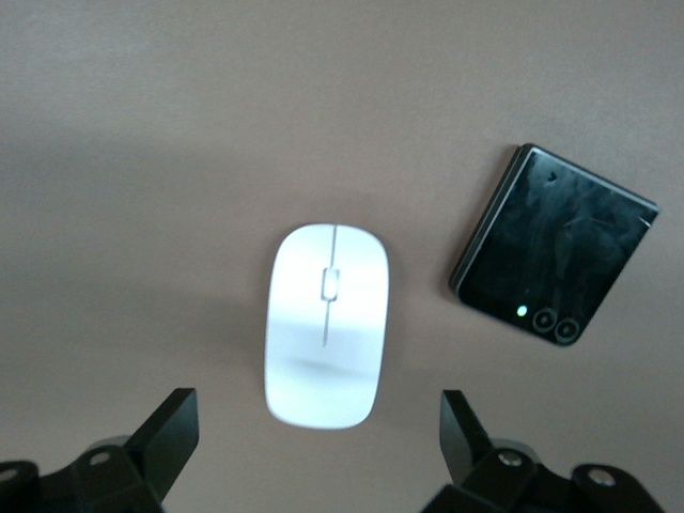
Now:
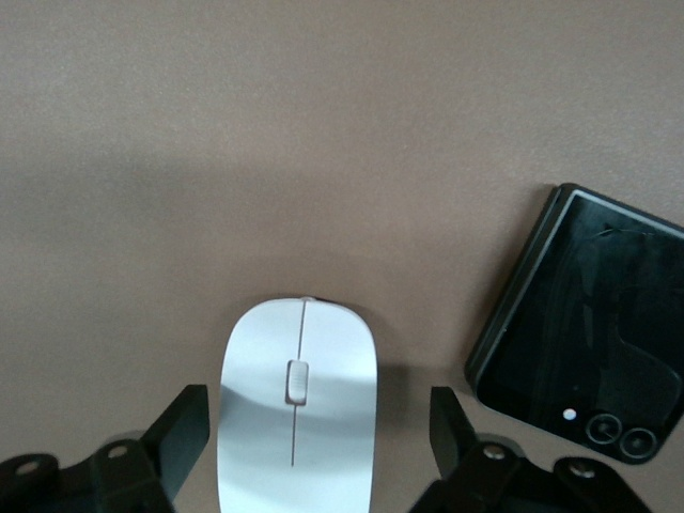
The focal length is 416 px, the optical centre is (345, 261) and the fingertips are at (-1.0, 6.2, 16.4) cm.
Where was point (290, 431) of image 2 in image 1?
[323, 320]
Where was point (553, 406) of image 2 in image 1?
[511, 304]
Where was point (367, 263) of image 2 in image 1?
[379, 199]
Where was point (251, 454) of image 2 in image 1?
[293, 337]
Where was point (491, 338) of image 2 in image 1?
[470, 254]
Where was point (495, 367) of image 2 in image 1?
[472, 275]
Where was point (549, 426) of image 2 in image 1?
[508, 318]
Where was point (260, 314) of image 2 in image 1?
[301, 234]
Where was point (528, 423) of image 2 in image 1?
[494, 316]
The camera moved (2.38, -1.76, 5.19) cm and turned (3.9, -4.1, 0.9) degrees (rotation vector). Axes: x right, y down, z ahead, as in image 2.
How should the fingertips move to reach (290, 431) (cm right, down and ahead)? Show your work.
In image 1: (323, 320)
Lens distortion: small
Without the rotation = (323, 320) rotated by (-3.9, 4.1, -0.9) degrees = (354, 349)
Shift in y = 349 − 431 = -82 px
Pixels from centre = 349 − 261 = 88 px
Depth = (focal length × move down − pixels from centre × move ahead) ÷ shift = (416 × (-1.76) − 88 × 5.19) ÷ (-82) = (-732.16 − 456.72) ÷ (-82) = -1188.88 ÷ (-82) = 14.5 cm
Right of the camera = (x − centre x) × depth ÷ focal length = (290 − 345) × 14.5 ÷ 416 = -1.9 cm
Down from the camera = (y − centre y) × depth ÷ focal length = (431 − 261) × 14.5 ÷ 416 = 5.9 cm
From the fingertips = (right, down, depth) − fingertips = (-1.9, 5.9, 14.5) − (-1.0, 6.2, 16.4) = (-0.9, -0.3, -1.9) cm
Between the fingers? yes
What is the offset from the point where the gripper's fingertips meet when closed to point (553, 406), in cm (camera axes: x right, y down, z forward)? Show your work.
In image 1: (511, 304)
Lens distortion: small
Without the rotation = (511, 304) rotated by (-3.9, 4.1, -0.9) degrees = (549, 332)
Shift in y = 332 − 406 = -74 px
Pixels from centre = 332 − 261 = 71 px
Depth = (focal length × move down − pixels from centre × move ahead) ÷ shift = (416 × (-1.76) − 71 × 5.19) ÷ (-74) = (-732.16 − 368.49) ÷ (-74) = -1100.65 ÷ (-74) = 14.9 cm
Right of the camera = (x − centre x) × depth ÷ focal length = (553 − 345) × 14.9 ÷ 416 = 7.5 cm
Down from the camera = (y − centre y) × depth ÷ focal length = (406 − 261) × 14.9 ÷ 416 = 5.2 cm
From the fingertips = (right, down, depth) − fingertips = (7.5, 5.2, 14.9) − (-1.0, 6.2, 16.4) = (8.5, -1.0, -1.5) cm
Between the fingers? no
